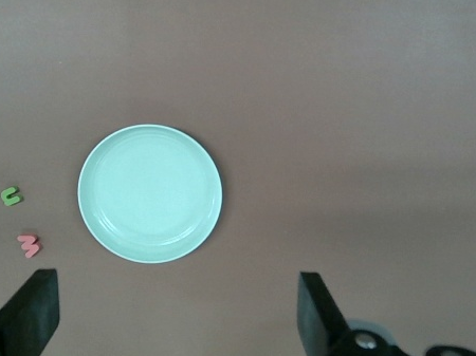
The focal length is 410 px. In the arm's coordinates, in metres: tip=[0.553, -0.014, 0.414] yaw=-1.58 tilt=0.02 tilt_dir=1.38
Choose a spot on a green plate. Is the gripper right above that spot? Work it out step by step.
Green plate: at (148, 193)
Going straight down, the gripper lands at: (203, 141)
Offset right in the image ≈ -0.079 m
Offset up in the image ≈ -0.074 m
Image right, in the arm's axes = (cos(yaw), sin(yaw)) = (cos(-1.58), sin(-1.58)) = (-0.009, -1.000)
Image up, in the arm's axes = (-sin(yaw), cos(yaw)) = (1.000, -0.009)
Move = offset right × image right + offset up × image up = -0.079 × (-0.009, -1.000) + (-0.074) × (1.000, -0.009) = (-0.073, 0.080) m
Target = tip + move = (0.553, -0.014) + (-0.073, 0.080) = (0.480, 0.066) m
Length of the move = √((-0.073)² + 0.080²) = 0.108 m
Lined up (within 0.02 m)? 0.108 ≥ 0.02, so no
